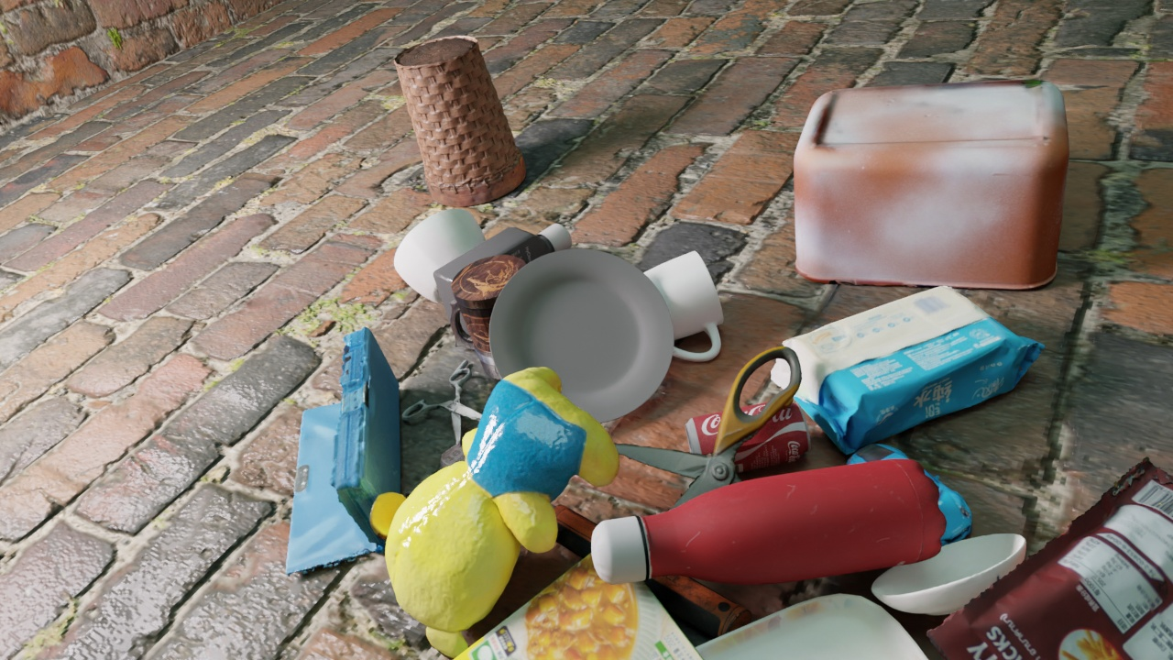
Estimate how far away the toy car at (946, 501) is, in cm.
65.2
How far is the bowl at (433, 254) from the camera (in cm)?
100.7
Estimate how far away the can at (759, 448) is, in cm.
71.4
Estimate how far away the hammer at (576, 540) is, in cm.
69.1
